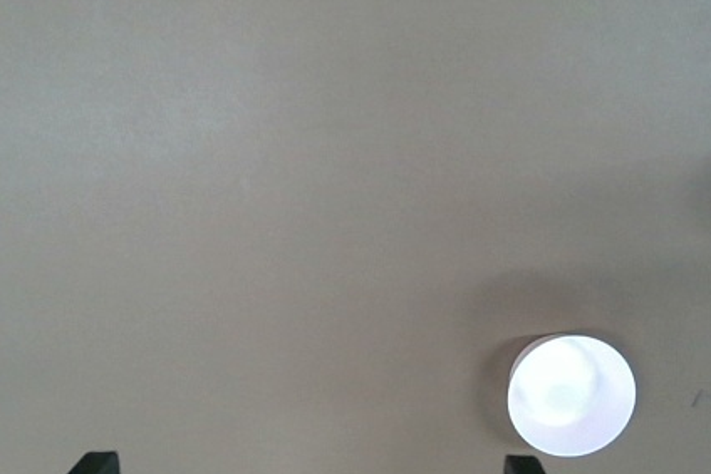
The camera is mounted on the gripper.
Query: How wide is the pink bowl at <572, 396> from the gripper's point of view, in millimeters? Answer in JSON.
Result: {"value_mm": 123}
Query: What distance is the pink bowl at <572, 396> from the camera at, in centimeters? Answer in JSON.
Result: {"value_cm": 63.9}
